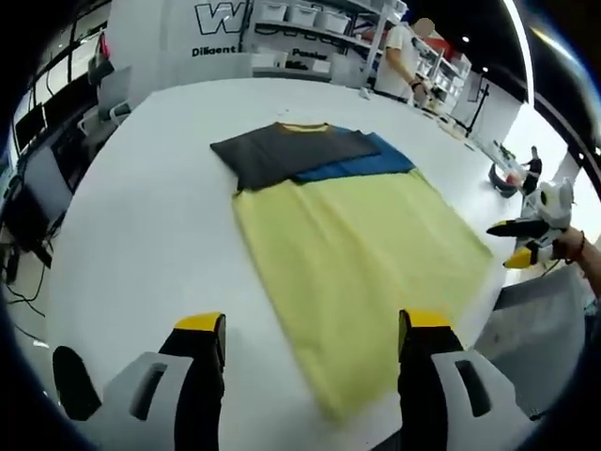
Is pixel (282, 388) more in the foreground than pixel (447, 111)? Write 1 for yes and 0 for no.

1

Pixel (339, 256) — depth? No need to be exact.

19 cm.

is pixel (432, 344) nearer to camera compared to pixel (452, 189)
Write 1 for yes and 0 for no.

1

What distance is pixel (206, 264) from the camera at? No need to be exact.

16 cm.

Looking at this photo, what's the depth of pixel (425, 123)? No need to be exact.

86 cm.

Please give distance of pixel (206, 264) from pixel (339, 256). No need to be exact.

13 cm.

